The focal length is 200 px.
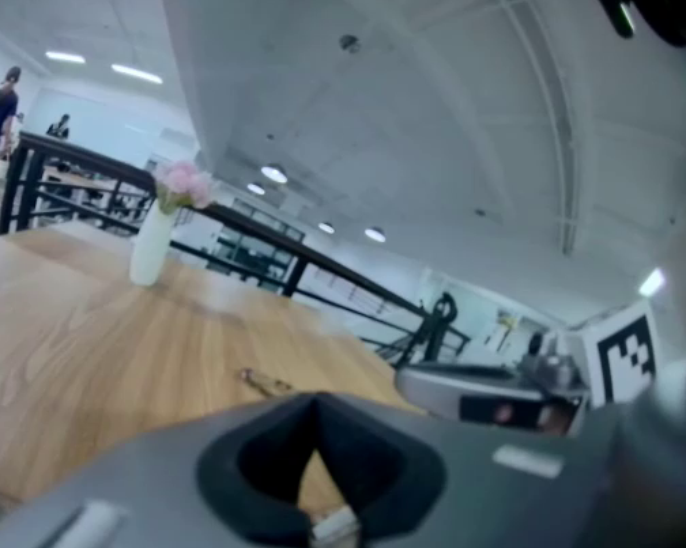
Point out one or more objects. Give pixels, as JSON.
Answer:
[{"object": "glasses", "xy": [266, 382]}]

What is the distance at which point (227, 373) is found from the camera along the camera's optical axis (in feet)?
0.884

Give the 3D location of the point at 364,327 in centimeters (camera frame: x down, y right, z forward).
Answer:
(105.6, 43.4, 402.4)

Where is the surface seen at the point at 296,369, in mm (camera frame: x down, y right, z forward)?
(198, -94, 388)

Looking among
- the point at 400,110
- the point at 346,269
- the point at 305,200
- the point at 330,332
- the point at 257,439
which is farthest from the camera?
the point at 305,200

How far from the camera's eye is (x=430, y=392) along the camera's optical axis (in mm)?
130

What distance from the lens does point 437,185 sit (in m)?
3.942

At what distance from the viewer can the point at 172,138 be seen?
3159 millimetres

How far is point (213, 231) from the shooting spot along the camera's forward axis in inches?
216.48

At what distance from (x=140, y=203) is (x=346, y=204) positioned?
5.042 meters

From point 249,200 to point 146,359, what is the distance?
23.009 feet

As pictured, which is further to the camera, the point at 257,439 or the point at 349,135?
the point at 349,135

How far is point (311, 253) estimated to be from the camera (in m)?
1.031

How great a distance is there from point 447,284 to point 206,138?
6.944 m

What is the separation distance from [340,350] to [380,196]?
199.33 inches

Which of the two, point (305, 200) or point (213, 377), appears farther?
point (305, 200)

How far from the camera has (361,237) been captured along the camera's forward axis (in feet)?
21.926

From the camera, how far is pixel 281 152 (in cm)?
450.1
